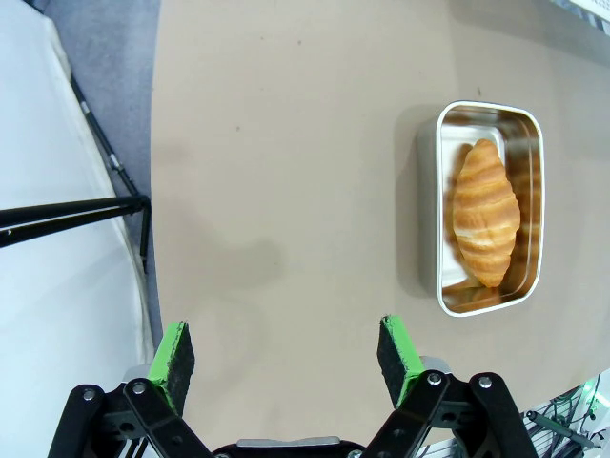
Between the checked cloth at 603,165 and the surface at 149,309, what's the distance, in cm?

I don't see any checked cloth in this image.

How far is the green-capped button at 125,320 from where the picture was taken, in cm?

I don't see any green-capped button in this image.

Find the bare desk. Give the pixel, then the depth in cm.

287,143, 29.1 cm

